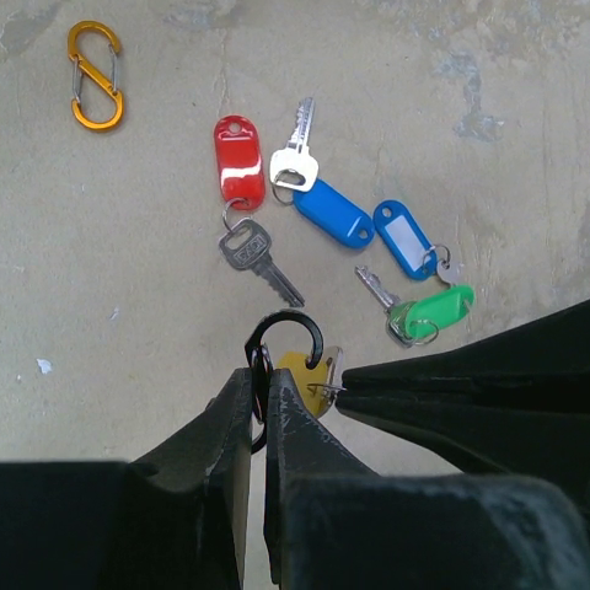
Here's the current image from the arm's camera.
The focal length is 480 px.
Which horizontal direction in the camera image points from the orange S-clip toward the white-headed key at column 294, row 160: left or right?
right

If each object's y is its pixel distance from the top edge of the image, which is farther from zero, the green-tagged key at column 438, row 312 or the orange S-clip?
the green-tagged key

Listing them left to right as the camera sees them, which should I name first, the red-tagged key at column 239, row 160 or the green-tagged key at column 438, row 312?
the red-tagged key

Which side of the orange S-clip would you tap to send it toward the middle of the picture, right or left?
left

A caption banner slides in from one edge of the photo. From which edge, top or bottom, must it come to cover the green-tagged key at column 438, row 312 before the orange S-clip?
bottom

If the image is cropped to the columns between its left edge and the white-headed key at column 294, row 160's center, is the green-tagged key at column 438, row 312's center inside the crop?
no

